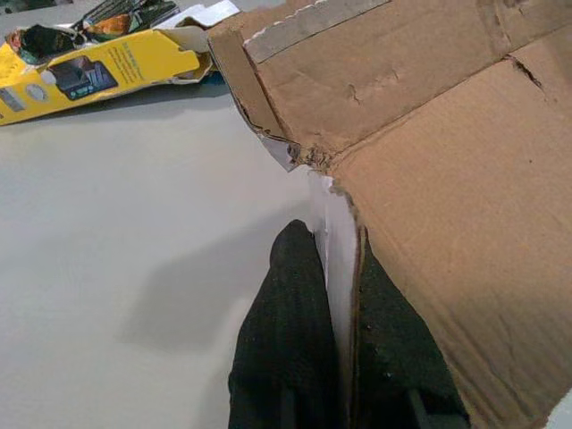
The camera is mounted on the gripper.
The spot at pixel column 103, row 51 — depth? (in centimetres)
24.7 centimetres
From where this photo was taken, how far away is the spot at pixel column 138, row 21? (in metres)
0.280 metres
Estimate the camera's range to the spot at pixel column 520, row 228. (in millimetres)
118 millimetres
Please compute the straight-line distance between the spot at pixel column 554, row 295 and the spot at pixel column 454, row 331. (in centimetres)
3.7 centimetres
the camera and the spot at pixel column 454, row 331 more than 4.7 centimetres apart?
Yes
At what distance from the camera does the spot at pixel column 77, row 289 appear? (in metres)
0.156 metres
